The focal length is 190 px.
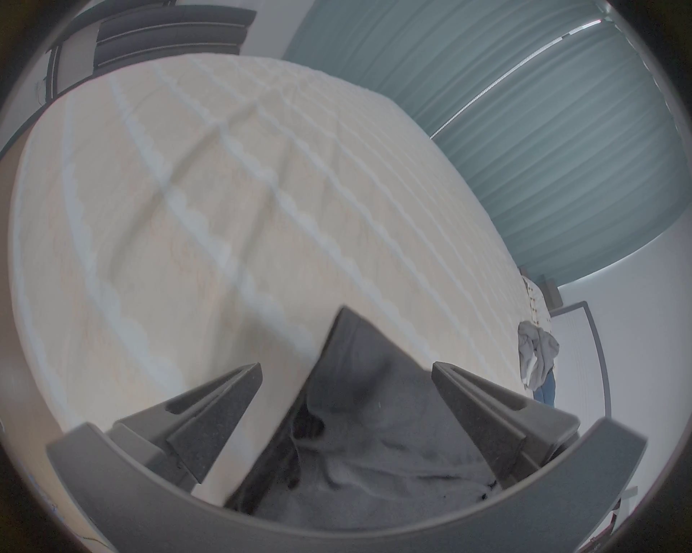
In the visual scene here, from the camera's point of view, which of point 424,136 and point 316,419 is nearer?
point 316,419

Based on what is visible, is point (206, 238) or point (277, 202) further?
point (277, 202)

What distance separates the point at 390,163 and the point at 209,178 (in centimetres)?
30.5

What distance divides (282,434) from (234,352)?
59 millimetres

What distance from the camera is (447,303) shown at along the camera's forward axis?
0.808 feet

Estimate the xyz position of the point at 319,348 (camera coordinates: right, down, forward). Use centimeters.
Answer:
(-1.8, 5.1, 12.7)

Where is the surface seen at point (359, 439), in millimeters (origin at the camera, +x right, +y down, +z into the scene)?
(11, 118, 108)

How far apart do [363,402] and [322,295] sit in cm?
8.7

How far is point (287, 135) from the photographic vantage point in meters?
0.189

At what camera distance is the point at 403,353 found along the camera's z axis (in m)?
0.161

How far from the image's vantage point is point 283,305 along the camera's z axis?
0.125m

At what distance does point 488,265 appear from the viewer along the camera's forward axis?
458mm

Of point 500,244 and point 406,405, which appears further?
point 500,244

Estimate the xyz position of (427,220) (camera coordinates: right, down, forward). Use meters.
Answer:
(0.148, -0.100, 0.307)

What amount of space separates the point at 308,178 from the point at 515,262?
1.931 metres

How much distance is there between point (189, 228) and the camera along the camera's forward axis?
10.3 cm

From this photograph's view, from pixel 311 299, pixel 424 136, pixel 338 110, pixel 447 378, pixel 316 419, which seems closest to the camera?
pixel 447 378

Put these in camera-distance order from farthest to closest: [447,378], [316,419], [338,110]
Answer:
[338,110] > [316,419] > [447,378]

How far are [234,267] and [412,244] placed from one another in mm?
217

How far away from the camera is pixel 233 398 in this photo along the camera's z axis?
0.205 feet

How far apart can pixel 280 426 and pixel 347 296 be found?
108 millimetres

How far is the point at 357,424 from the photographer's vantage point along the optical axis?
112 mm

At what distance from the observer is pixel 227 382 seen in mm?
64
